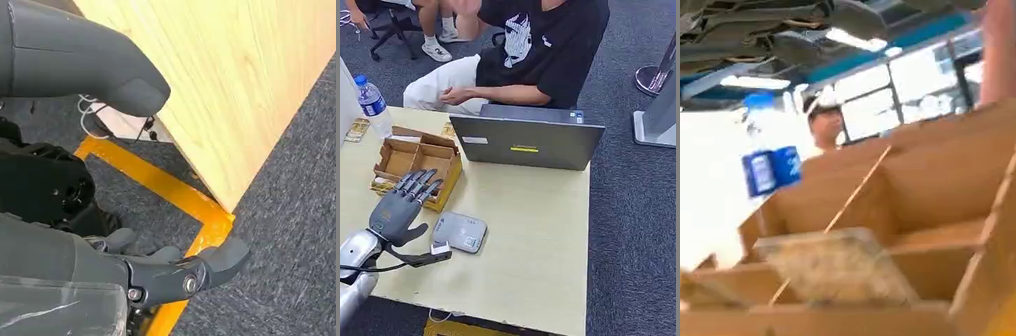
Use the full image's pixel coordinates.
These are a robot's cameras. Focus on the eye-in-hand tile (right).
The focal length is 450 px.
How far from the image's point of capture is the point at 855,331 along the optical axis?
17.2 cm

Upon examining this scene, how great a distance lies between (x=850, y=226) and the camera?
0.28 m

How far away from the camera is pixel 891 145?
12.40 inches

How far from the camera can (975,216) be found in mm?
291

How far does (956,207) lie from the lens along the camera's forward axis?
0.30 metres

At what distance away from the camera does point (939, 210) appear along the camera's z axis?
30.2 centimetres

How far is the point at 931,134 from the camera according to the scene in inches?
11.66

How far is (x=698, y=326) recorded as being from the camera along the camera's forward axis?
0.24 metres

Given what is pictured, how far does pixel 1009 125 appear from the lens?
0.27m
